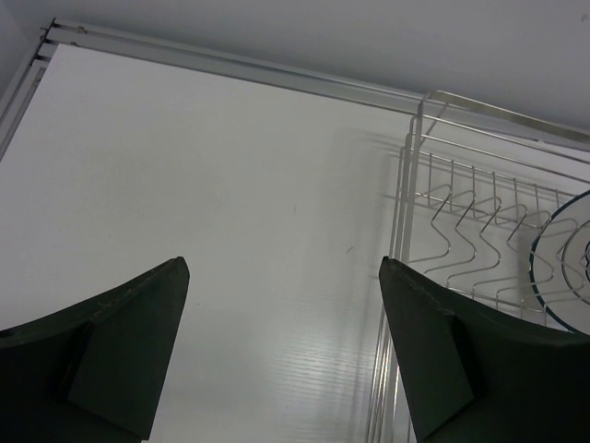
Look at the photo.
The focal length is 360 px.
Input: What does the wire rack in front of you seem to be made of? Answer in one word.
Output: Metal
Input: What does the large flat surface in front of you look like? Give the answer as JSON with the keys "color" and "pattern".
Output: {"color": "white", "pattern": "plain"}
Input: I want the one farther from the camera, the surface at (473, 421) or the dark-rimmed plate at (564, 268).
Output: the dark-rimmed plate at (564, 268)
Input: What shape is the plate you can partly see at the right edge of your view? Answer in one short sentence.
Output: The plate is round.
